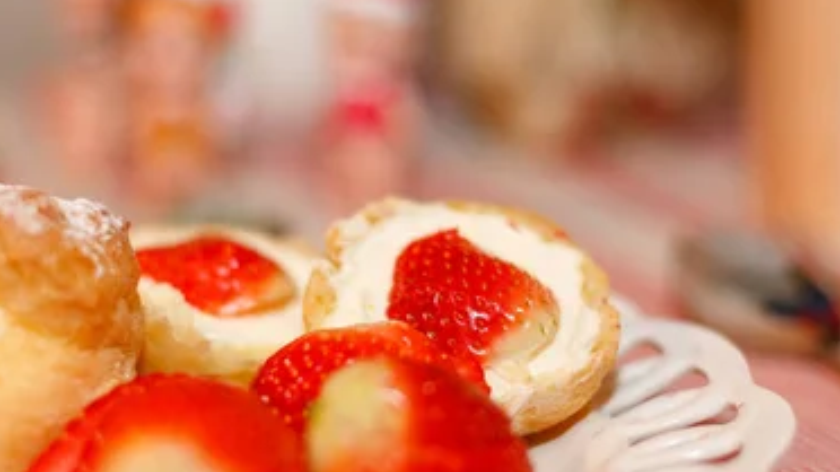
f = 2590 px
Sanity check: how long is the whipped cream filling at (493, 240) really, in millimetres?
52 mm
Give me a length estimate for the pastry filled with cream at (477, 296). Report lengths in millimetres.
57 mm
